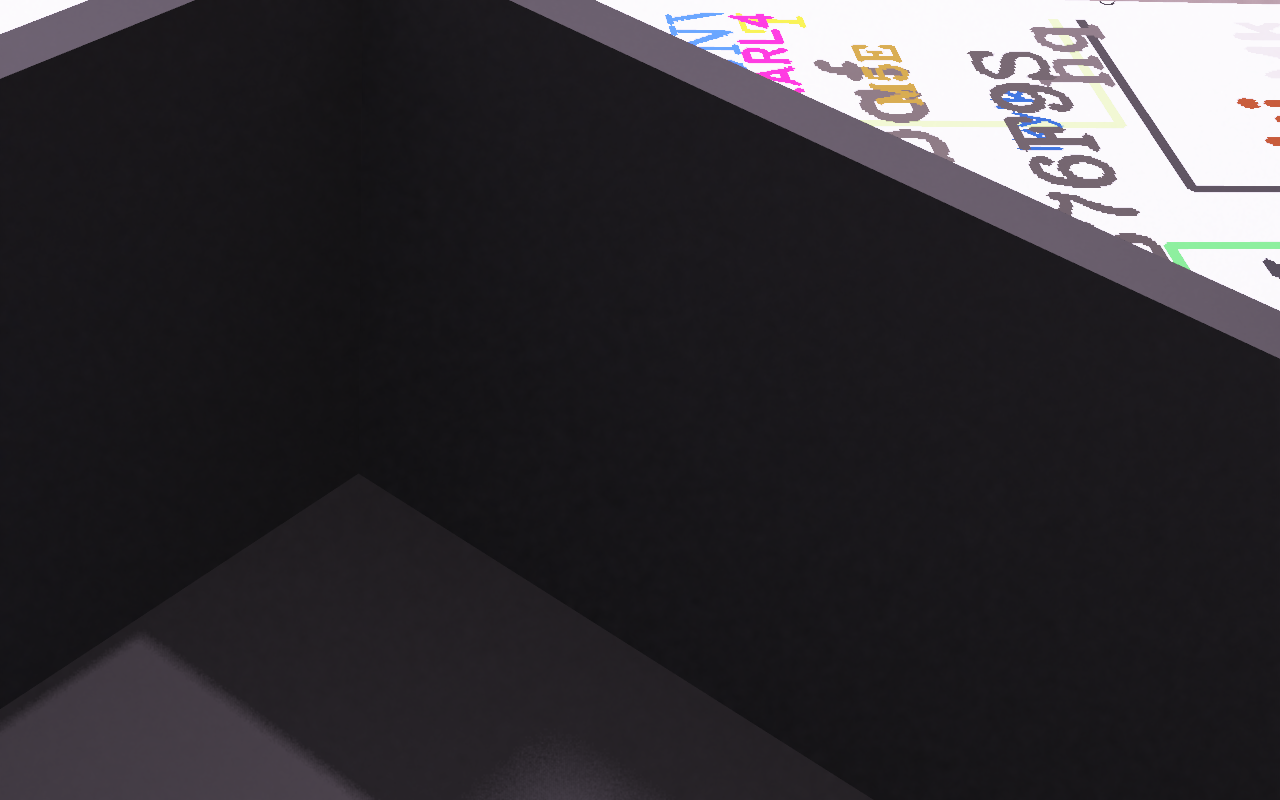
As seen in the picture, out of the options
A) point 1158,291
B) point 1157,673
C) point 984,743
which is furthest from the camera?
point 984,743

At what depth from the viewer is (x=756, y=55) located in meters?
0.556

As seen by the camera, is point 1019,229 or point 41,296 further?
point 41,296

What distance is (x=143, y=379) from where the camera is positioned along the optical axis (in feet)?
1.079

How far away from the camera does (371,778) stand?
13.12 inches

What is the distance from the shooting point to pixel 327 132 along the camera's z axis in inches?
13.32

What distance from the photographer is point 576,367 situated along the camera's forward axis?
0.338 m

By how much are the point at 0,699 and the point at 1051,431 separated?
0.602 feet

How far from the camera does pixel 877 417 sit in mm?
299

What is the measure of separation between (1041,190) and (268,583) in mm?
243

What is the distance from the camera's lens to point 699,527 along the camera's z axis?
33.7 centimetres

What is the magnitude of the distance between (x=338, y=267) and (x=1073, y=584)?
0.480ft

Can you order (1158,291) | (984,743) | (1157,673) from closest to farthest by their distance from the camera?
(1158,291), (1157,673), (984,743)

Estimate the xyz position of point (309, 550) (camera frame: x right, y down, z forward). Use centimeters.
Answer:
(-6.3, 2.9, 37.6)

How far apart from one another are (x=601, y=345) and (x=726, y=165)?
48 millimetres

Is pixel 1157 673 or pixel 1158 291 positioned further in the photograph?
pixel 1157 673

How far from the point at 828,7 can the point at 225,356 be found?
293 mm

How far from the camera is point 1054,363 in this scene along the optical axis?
274 millimetres

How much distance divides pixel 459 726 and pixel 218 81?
118 millimetres

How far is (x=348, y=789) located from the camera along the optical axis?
1.086ft

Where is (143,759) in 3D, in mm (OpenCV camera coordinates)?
(-84, 61, 332)

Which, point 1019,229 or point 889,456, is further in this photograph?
point 889,456

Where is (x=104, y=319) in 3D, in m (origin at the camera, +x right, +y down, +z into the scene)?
(-0.086, -0.013, 0.315)
